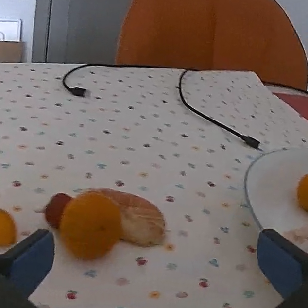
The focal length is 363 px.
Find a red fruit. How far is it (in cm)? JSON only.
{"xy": [56, 208], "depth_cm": 25.1}
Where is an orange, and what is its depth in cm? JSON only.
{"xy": [91, 225], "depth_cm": 22.8}
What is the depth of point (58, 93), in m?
0.457
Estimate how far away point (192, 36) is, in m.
0.804
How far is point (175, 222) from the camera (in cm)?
29.0
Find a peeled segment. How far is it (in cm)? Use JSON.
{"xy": [142, 222], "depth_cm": 26.6}
